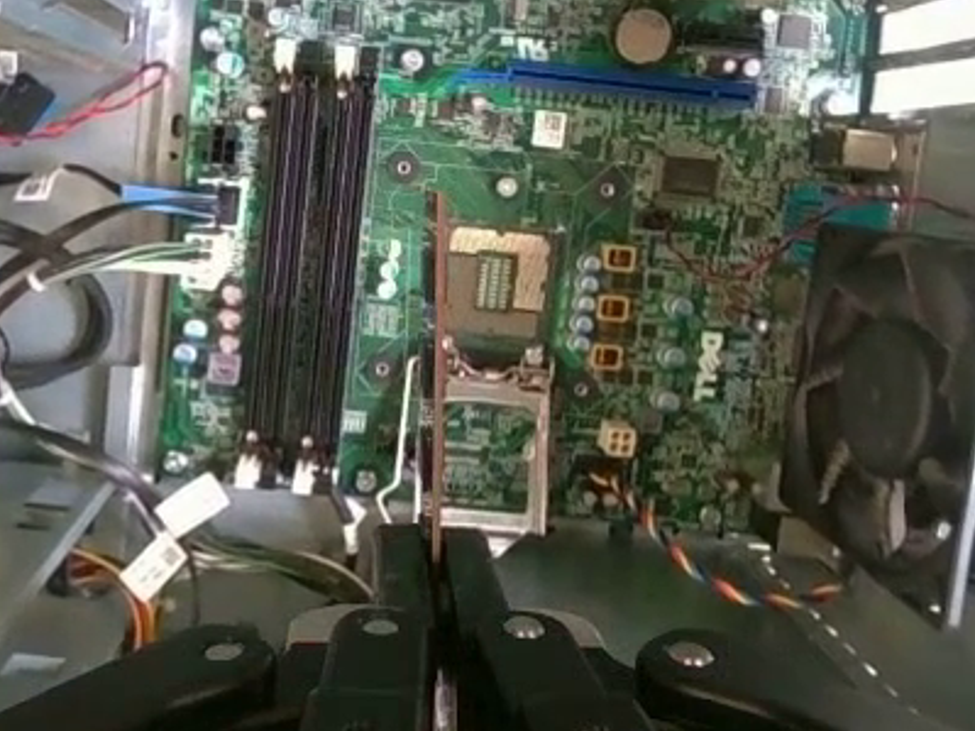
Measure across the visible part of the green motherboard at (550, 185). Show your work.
True size ≈ 22.8 cm
Edge pixels: (192, 141), (808, 217)
Size in pixels = √((808 − 192)² + (217 − 141)²) = 621 px
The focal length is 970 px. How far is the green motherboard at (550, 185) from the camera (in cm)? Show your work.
Distance = focal length × true size ÷ size in pixels = 970 × 22.8 ÷ 621 = 35.6 cm
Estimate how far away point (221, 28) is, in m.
0.346
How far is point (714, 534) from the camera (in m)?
0.368
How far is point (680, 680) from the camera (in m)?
0.100
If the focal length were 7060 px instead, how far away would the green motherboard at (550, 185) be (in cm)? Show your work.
Distance = focal length × true size ÷ size in pixels = 7060 × 22.8 ÷ 621 = 259.2 cm
